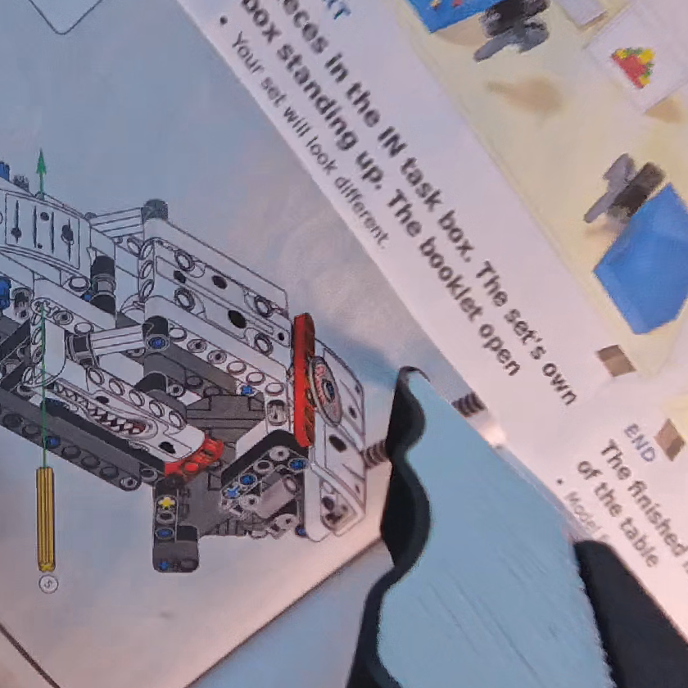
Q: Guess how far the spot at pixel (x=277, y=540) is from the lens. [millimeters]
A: 148 mm
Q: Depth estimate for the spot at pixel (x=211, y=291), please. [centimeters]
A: 14.4 cm
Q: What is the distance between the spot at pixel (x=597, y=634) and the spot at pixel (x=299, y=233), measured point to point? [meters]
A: 0.096 m
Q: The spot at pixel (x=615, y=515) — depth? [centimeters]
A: 18.0 cm
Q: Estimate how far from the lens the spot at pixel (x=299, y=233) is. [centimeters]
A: 14.8 cm
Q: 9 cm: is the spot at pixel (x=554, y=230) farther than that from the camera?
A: yes
